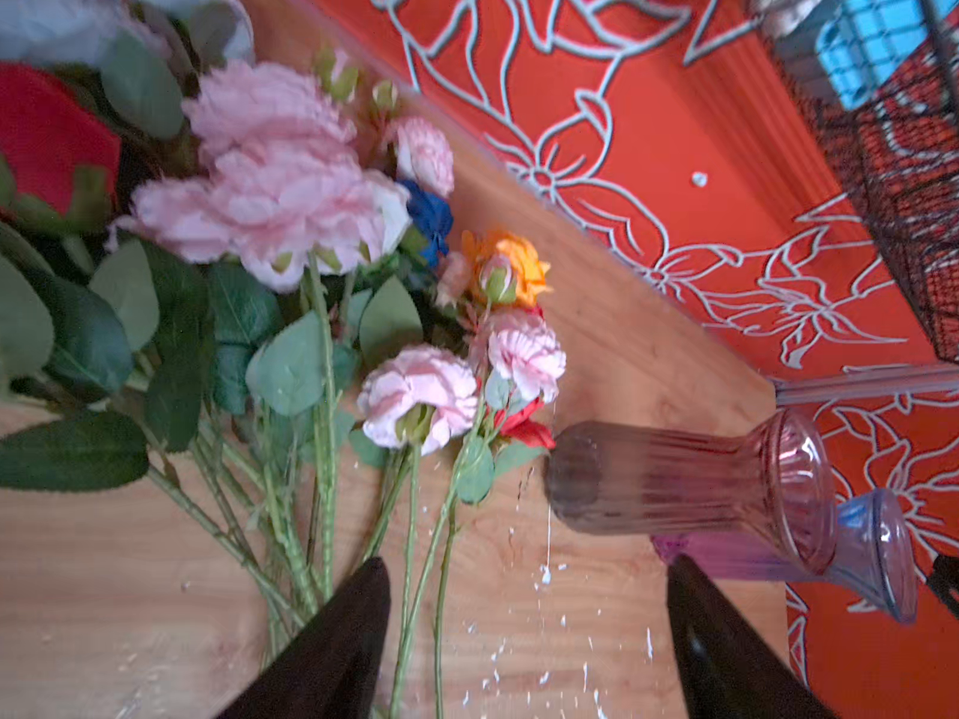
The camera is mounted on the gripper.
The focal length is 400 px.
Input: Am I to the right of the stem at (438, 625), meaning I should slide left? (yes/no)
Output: Yes.
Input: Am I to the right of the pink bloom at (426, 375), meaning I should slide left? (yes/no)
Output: Yes.
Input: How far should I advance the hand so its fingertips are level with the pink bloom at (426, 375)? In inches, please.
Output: 6.3 inches.
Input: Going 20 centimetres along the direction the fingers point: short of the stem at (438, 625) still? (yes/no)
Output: No.
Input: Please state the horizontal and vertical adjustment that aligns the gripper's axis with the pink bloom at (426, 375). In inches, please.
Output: 2.4 inches left, 1.7 inches down.
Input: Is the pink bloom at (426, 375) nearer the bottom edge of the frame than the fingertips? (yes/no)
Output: No.
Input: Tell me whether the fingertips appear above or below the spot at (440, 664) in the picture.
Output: Above.
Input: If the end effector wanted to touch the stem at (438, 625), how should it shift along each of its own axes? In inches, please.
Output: 2.5 inches left, 9.0 inches down, 4.9 inches forward.
